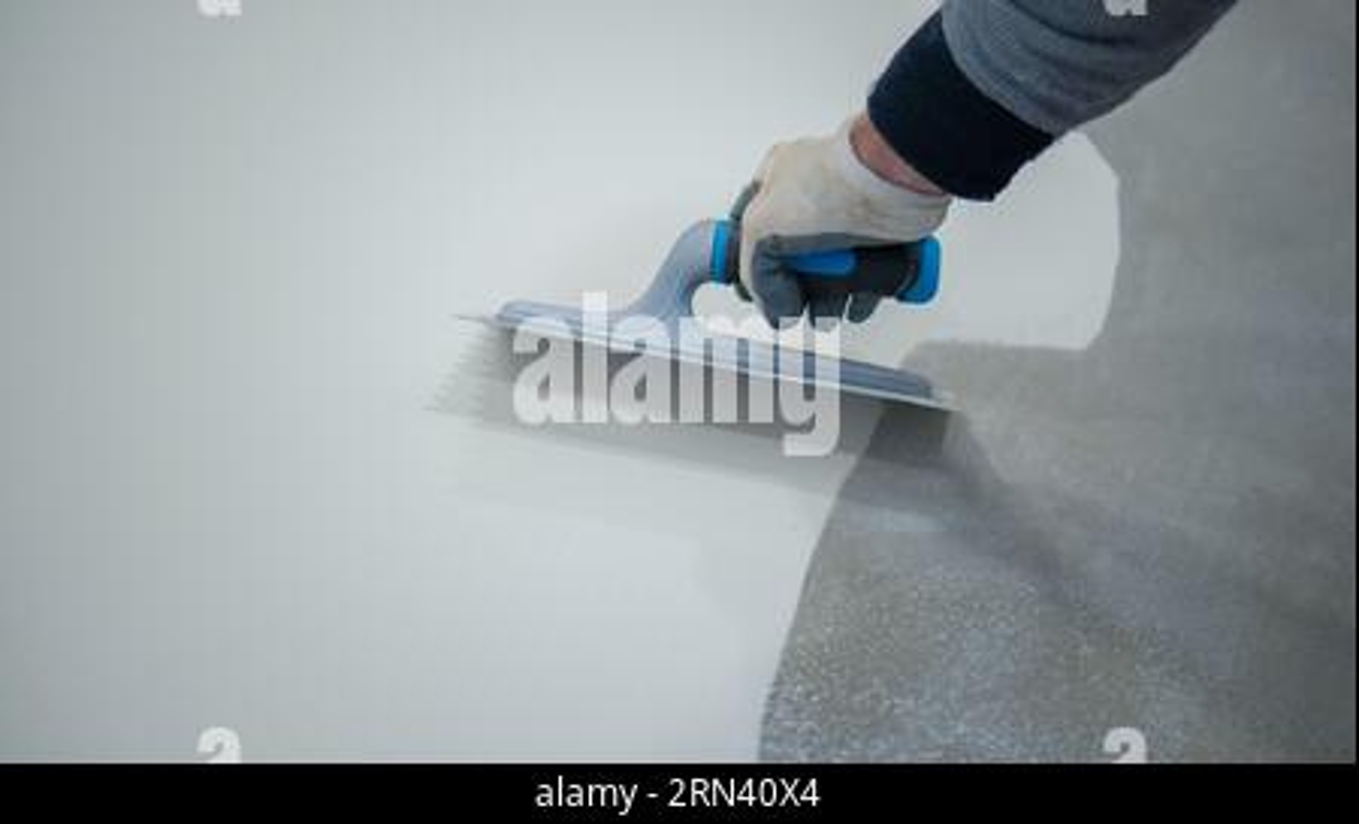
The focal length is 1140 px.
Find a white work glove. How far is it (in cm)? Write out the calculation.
Location: (822, 221)
Opposite edges: (741, 270), (898, 161)
Apparent size = sqrt((898 - 741)^2 + (270 - 161)^2) = 191 px
Actual size: about 10.9 cm
Depth = focal length * actual size / apparent size = 1140 * 10.9 / 191 = 65.1 cm
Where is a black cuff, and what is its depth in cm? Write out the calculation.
Location: (949, 122)
Opposite edges: (892, 61), (1010, 179)
Apparent size = sqrt((1010 - 892)^2 + (179 - 61)^2) = 167 px
Actual size: about 8.1 cm
Depth = focal length * actual size / apparent size = 1140 * 8.1 / 167 = 55.3 cm
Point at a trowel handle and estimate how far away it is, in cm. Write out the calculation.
Location: (847, 267)
Opposite edges: (714, 258), (937, 276)
Apparent size = sqrt((937 - 714)^2 + (276 - 258)^2) = 224 px
Actual size: about 13.5 cm
Depth = focal length * actual size / apparent size = 1140 * 13.5 / 224 = 68.7 cm
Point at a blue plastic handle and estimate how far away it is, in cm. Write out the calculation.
Location: (841, 264)
Opposite edges: (714, 249), (937, 276)
Apparent size = sqrt((937 - 714)^2 + (276 - 249)^2) = 225 px
Actual size: about 13.4 cm
Depth = focal length * actual size / apparent size = 1140 * 13.4 / 225 = 67.9 cm
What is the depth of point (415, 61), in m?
0.78
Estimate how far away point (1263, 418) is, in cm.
85.8
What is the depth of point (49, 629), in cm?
69.9
